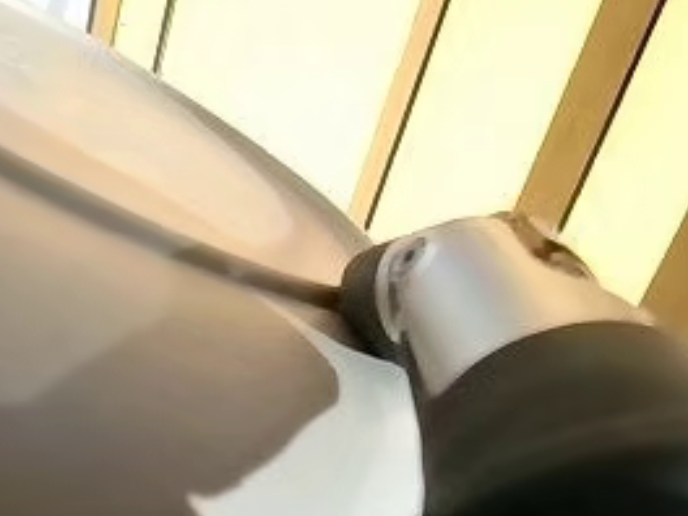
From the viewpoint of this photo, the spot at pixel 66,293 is 8.5cm away.
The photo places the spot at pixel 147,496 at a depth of 8.1cm.
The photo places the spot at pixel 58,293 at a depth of 8.4cm.
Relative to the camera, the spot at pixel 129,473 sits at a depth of 8.0cm.
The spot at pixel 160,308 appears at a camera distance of 9.2cm.
